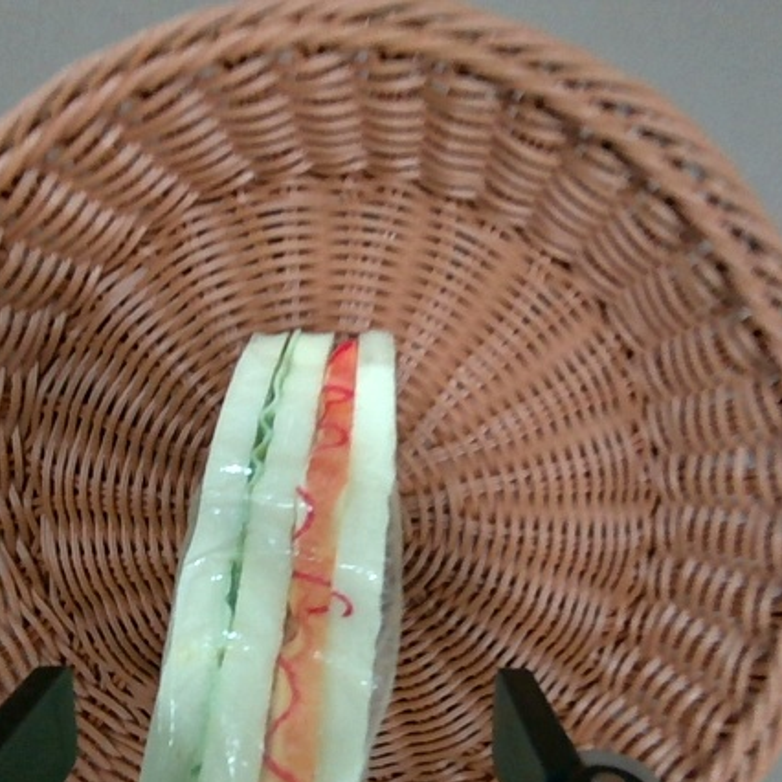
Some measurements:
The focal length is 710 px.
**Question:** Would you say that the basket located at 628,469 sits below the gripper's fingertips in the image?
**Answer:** No.

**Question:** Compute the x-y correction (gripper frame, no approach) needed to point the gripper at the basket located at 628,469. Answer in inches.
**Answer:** Shift 4.3 in to the right and 1.3 in up.

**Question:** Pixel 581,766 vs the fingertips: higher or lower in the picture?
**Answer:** Pixel 581,766 is lower in the picture.

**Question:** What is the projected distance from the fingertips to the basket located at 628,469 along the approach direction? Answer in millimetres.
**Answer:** It's 81 mm.

